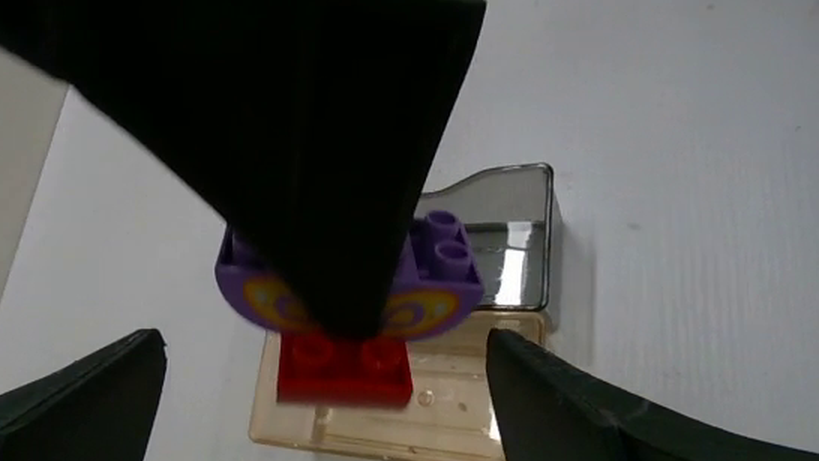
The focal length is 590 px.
As seen in the frame, should the red lego at pixel (324, 371) be carried up or down to reach the purple lego at pixel (437, 284)?
Answer:
Up.
Is the red lego at pixel (324, 371) too wide to fit in the gripper, which opens to 3 centimetres?
Answer:
No.
